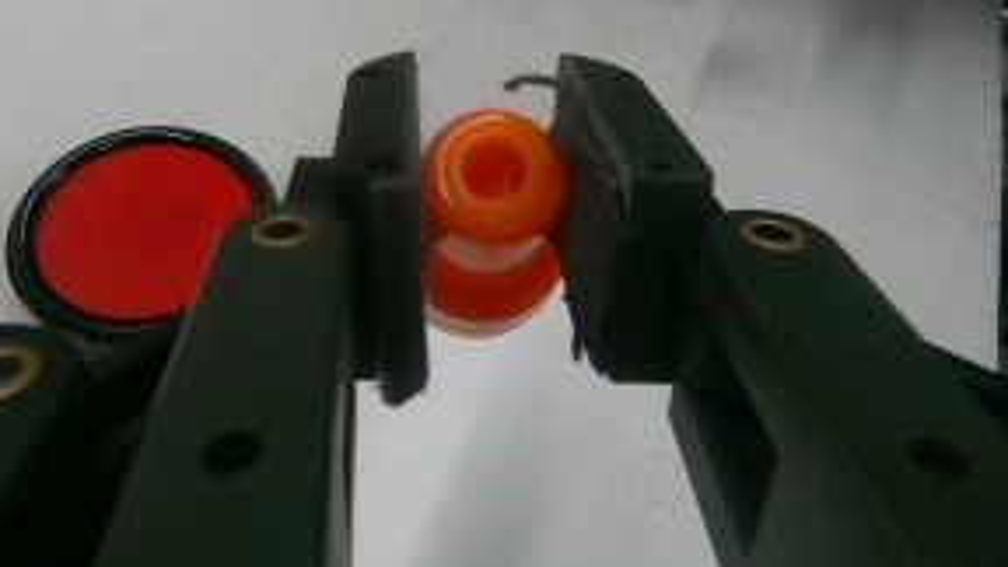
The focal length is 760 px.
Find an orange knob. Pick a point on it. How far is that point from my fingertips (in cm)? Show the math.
Where the fingertips would meet: pixel (467, 159), depth: about 10.8 cm
Orange knob: pixel (491, 166), depth: about 10.6 cm
Forward = object depth - fingertip depth = 10.6 - 10.8 = -0.2 cm
Right of the fingertips: about 0.3 cm
Down from the fingertips: about 0.1 cm
Total distance = sqrt(forward^2 + right^2 + down^2) = sqrt((-0.2)^2 + 0.3^2 + 0.1^2) = 0.4 cm
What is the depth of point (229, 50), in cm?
25.8
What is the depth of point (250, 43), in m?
0.262
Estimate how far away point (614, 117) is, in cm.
9.4
